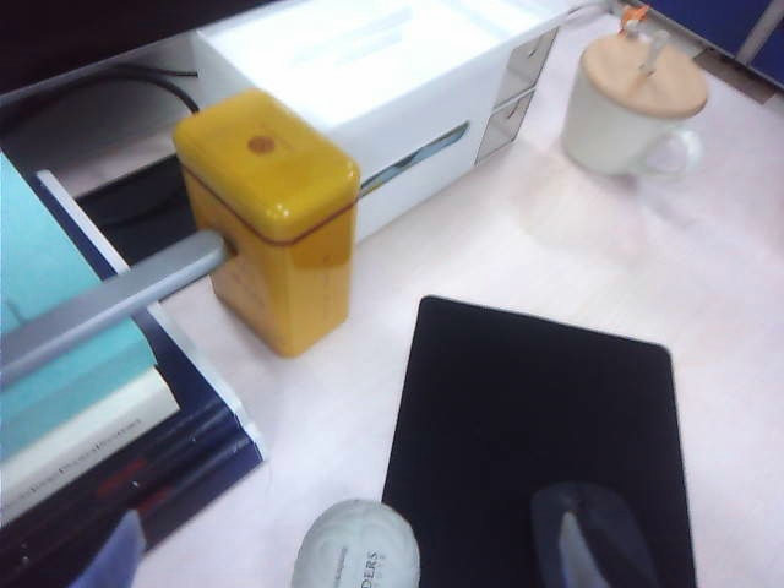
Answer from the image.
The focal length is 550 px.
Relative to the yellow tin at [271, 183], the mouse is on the right in the image.
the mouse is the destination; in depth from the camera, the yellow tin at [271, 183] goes closer
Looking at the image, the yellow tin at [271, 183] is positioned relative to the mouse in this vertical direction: up.
